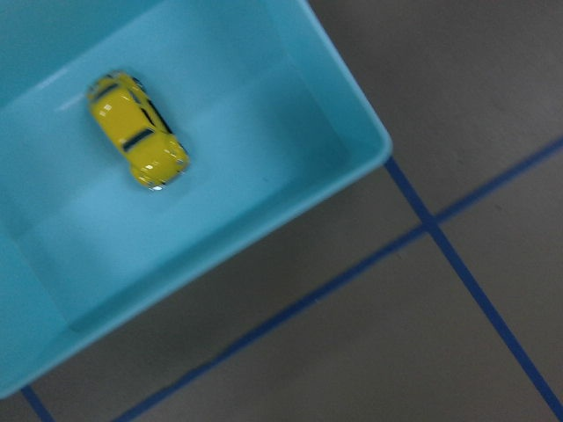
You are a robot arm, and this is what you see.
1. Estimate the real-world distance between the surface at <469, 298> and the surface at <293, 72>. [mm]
Somewhere around 250 mm.
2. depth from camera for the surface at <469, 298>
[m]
Approximately 0.354 m.
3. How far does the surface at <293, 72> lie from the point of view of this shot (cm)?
Approximately 35.5 cm.
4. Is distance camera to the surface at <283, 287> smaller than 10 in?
no
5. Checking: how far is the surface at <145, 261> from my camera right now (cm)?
It's 36.7 cm away.
